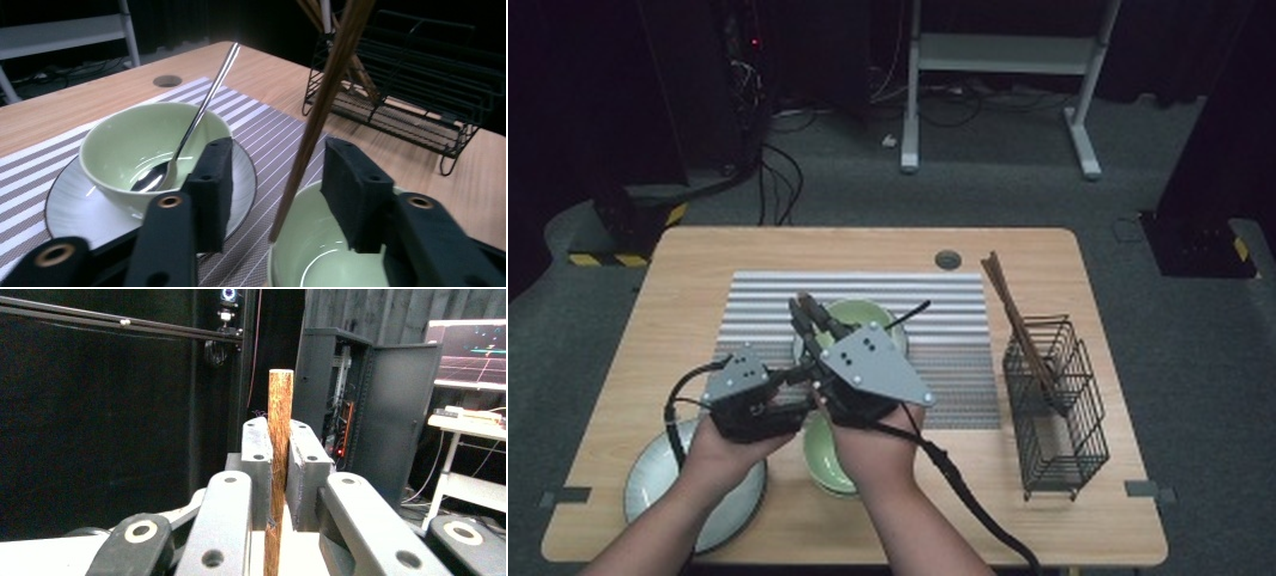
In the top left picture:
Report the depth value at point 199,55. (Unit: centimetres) 56.1
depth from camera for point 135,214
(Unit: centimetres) 20.7
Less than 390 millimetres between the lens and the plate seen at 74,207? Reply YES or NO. YES
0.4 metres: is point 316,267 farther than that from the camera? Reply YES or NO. NO
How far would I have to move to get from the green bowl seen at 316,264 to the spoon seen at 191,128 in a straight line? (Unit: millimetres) 162
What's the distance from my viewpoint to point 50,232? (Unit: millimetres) 188
